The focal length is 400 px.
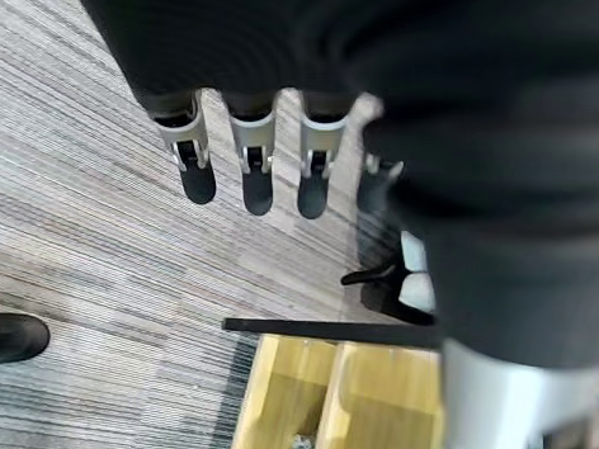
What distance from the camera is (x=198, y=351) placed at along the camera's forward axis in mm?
660

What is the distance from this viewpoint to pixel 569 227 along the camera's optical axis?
0.151 ft

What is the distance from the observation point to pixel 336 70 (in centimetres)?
6.4

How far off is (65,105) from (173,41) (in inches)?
24.83

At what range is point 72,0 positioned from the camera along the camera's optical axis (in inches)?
24.79

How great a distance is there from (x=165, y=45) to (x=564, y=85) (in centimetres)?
6.0

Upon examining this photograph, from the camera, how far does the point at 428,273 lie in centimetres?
6.3

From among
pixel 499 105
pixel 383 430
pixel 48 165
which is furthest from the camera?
pixel 48 165

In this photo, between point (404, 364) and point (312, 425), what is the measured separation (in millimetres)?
231

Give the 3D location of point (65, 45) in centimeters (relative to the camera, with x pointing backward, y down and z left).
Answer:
(-61.5, -25.2, 33.3)

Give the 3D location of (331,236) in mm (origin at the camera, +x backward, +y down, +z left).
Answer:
(-868, 27, -71)

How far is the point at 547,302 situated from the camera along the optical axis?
4.9 centimetres

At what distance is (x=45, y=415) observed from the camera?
52.9cm

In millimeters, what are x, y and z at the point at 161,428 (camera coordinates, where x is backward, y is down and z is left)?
(-609, 326, 221)

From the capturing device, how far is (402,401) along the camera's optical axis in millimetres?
505

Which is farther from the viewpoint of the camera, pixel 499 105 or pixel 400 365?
pixel 400 365

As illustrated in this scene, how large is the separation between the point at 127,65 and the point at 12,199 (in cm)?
58.7

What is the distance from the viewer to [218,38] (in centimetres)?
6.8

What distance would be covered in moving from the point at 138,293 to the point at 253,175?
0.507m

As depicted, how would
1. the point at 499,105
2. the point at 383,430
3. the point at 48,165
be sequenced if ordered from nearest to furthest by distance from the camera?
1. the point at 499,105
2. the point at 383,430
3. the point at 48,165

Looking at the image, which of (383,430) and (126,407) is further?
(126,407)

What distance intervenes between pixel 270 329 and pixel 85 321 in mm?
267
